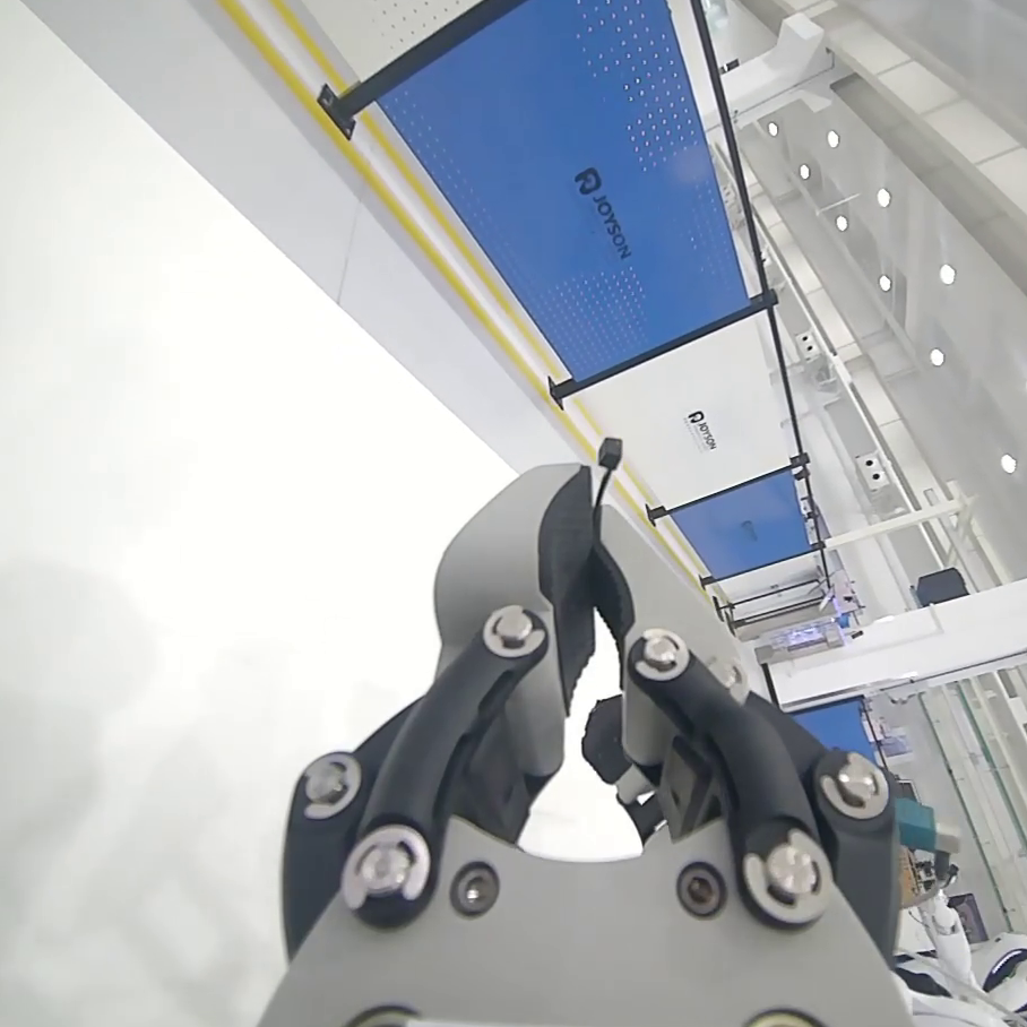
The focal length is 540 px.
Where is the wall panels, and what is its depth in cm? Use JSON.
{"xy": [580, 158], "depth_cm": 186.6}
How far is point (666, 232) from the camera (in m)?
2.100
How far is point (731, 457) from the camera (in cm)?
326.0
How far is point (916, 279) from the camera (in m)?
5.454
